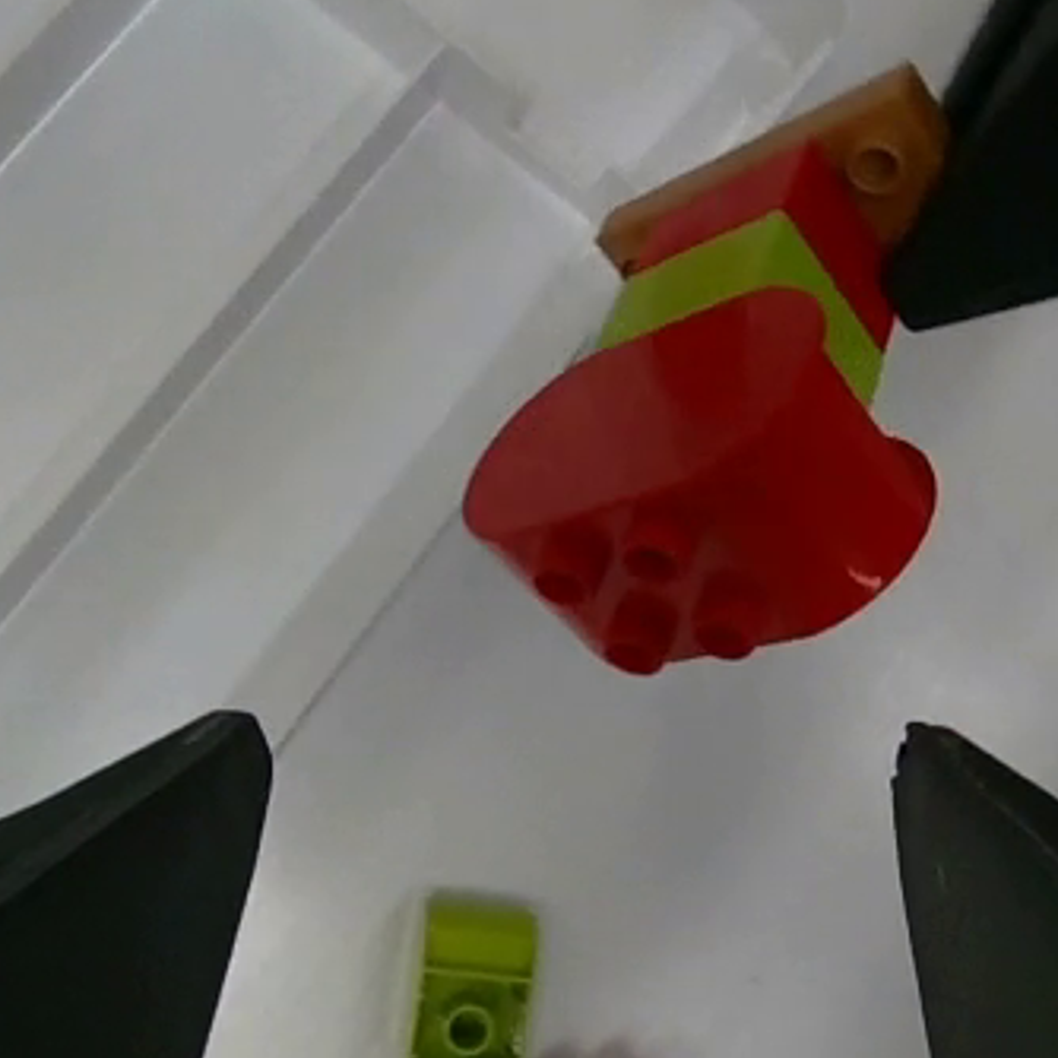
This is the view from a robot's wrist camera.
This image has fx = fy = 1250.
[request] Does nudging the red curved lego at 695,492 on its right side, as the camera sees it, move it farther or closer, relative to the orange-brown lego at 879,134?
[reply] farther
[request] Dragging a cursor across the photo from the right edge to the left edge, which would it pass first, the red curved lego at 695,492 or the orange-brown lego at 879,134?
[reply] the orange-brown lego
